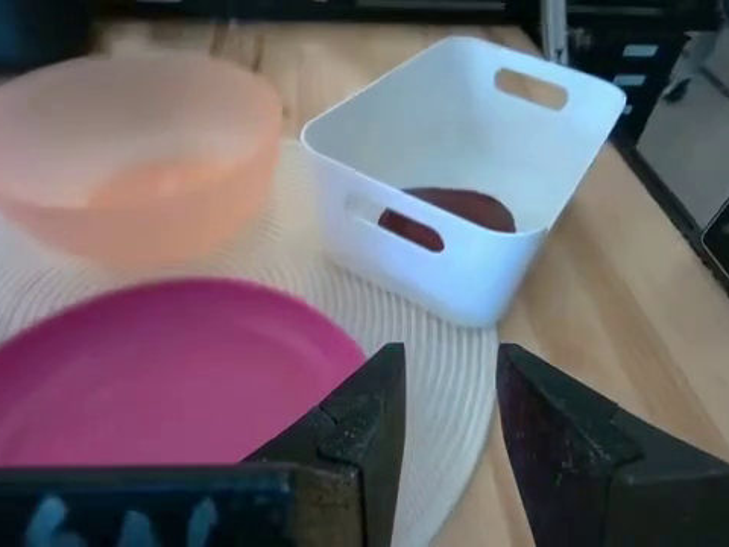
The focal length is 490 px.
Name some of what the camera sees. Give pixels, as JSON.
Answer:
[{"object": "bin", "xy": [448, 181]}]

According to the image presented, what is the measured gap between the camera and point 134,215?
24.9 centimetres

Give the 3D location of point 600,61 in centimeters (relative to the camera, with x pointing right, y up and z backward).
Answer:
(31.5, 28.3, -63.0)

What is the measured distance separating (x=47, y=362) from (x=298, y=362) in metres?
0.117

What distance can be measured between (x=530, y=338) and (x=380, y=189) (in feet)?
0.405

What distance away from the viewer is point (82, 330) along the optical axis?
9.99 inches

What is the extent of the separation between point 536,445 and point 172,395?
0.677ft

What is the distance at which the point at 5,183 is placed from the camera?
0.287 metres

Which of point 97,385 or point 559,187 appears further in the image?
point 559,187

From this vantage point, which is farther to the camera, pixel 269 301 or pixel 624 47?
pixel 624 47

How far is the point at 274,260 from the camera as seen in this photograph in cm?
31.4

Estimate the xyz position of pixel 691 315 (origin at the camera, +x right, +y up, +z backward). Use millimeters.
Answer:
(204, -26, -287)

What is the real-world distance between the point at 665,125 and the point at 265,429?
2.314 m

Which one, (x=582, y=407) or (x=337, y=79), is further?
(x=337, y=79)

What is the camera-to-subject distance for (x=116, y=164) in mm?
367

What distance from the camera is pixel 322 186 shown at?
26.4 cm

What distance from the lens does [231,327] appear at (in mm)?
266

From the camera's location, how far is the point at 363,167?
12.92 inches
